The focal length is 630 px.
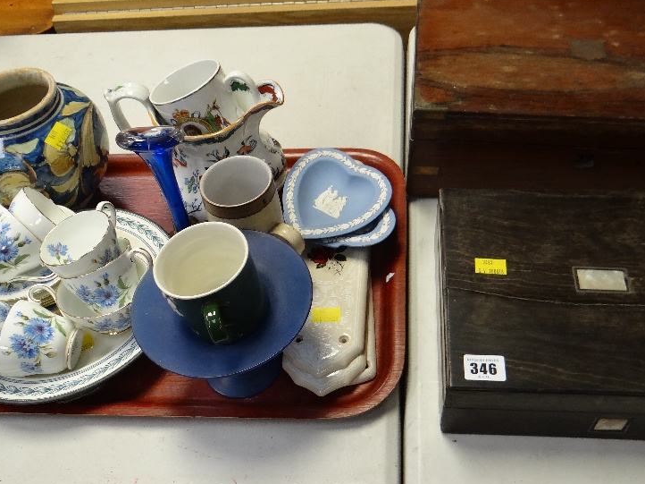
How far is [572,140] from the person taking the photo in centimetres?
82

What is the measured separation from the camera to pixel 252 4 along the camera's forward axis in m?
1.47

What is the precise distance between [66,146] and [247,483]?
49 cm

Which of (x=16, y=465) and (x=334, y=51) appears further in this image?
(x=334, y=51)

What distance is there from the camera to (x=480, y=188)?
0.90 m

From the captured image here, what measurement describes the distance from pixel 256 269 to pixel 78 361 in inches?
10.2

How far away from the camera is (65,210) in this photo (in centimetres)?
83

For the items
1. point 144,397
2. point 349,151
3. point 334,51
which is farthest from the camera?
point 334,51

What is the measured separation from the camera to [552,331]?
663 millimetres

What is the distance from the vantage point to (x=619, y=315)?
2.19 feet

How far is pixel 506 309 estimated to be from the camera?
68 cm

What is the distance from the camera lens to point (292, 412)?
28.2 inches

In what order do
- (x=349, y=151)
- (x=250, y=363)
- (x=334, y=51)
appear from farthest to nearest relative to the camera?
(x=334, y=51) → (x=349, y=151) → (x=250, y=363)

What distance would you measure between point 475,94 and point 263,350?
44 centimetres

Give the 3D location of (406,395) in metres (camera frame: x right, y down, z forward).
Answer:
(0.10, 0.18, 0.74)

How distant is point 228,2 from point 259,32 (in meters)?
0.24

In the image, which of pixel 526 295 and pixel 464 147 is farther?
pixel 464 147

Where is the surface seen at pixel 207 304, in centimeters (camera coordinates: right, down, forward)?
(-11, 6, 62)

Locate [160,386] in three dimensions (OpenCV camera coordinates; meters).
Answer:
(-0.19, 0.17, 0.76)

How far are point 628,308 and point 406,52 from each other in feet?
2.66

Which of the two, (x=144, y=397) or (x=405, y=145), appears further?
(x=405, y=145)

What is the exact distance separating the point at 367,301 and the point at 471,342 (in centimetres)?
17

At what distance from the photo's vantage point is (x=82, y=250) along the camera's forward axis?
2.50 feet
